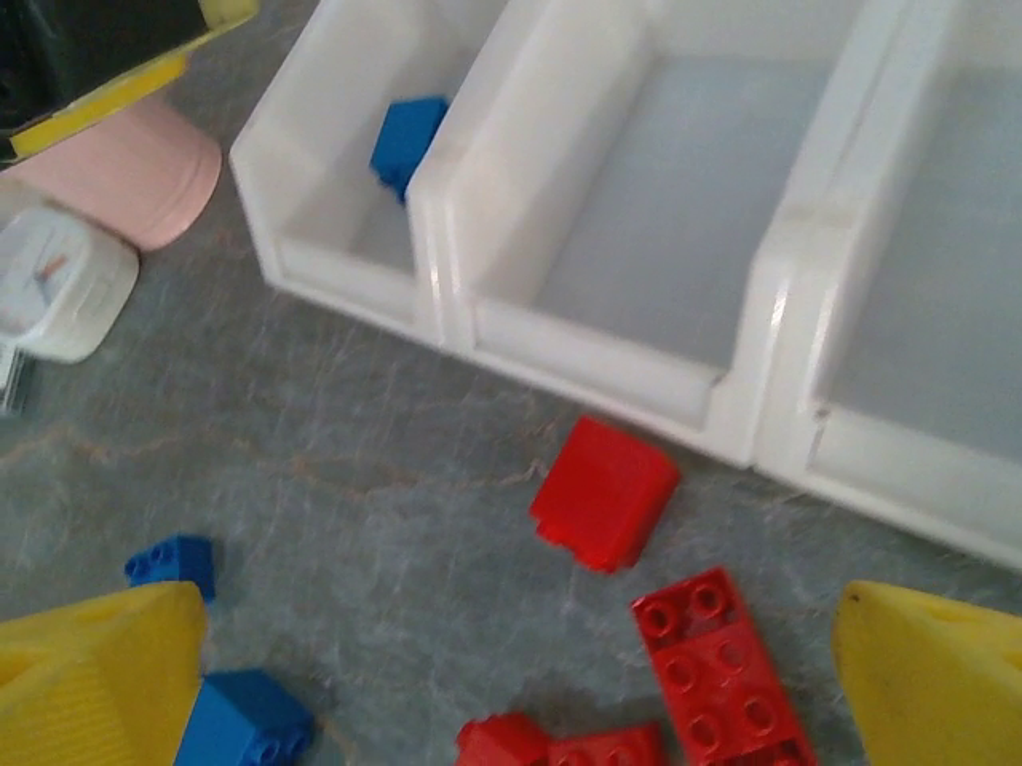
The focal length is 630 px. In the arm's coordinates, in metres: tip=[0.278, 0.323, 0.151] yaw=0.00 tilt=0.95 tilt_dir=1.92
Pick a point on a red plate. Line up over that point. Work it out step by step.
Red plate: pixel (719, 663)
Spot straight below the gripper: (680, 632)
Gap right in the image ≈ 0.011 m
Gap up in the image ≈ -0.009 m
Image right, in the arm's axes = (cos(yaw), sin(yaw)) = (cos(0.00), sin(0.00)) = (1.000, 0.000)
Image up, in the arm's axes = (-sin(yaw), cos(yaw)) = (0.000, 1.000)
Move = gap right × image right + gap up × image up = 0.011 × (1.000, 0.000) + (-0.009) × (0.000, 1.000) = (0.011, -0.009) m
Target = tip + move = (0.278, 0.323) + (0.011, -0.009) = (0.289, 0.314) m
Distance to move = √(0.011² + (-0.009)²) = 0.014 m
Already lined up (within 0.02 m)? 0.014 < 0.02, so yes
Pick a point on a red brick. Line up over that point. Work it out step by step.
Red brick: pixel (604, 490)
Spot straight below the gripper: (680, 632)
Gap right in the image ≈ -0.017 m
Gap up in the image ≈ 0.042 m
Image right, in the arm's axes = (cos(yaw), sin(yaw)) = (cos(0.00), sin(0.00)) = (1.000, 0.000)
Image up, in the arm's axes = (-sin(yaw), cos(yaw)) = (0.000, 1.000)
Move = gap right × image right + gap up × image up = -0.017 × (1.000, 0.000) + 0.042 × (0.000, 1.000) = (-0.017, 0.042) m
Target = tip + move = (0.278, 0.323) + (-0.017, 0.042) = (0.261, 0.365) m
Distance to move = √((-0.017)² + 0.042²) = 0.045 m
Already lined up (within 0.02 m)? 0.045 ≥ 0.02, so no
